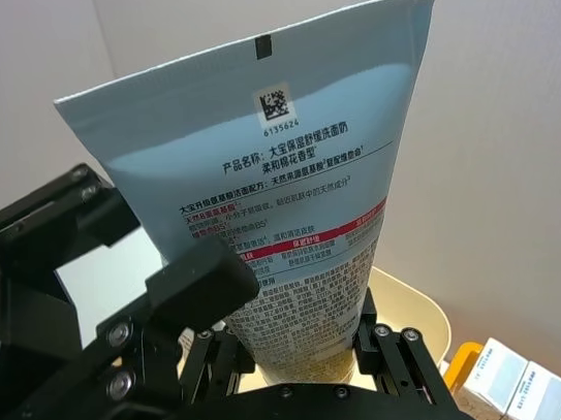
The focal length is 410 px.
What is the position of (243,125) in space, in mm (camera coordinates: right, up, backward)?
(-7, 17, -82)

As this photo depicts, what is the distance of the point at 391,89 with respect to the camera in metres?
0.082

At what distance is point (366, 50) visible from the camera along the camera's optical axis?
0.248ft

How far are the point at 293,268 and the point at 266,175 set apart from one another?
3.1 cm

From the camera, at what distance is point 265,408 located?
11.6 cm

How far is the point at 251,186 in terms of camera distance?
9.1 centimetres

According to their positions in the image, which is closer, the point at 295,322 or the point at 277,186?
the point at 277,186

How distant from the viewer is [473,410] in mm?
336

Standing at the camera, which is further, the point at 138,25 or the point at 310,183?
the point at 138,25

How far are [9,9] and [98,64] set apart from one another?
5.38 inches

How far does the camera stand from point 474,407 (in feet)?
1.095

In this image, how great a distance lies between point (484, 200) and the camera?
0.338m

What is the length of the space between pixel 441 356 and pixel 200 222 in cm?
37.0

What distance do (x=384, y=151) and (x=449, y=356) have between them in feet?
1.394

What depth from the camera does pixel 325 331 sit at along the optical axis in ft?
0.436

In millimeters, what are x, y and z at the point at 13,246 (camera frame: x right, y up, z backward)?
(-72, -10, -108)

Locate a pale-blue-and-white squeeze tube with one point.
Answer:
(288, 200)

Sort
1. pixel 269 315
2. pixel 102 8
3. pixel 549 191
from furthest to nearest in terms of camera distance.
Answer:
pixel 102 8 > pixel 549 191 > pixel 269 315
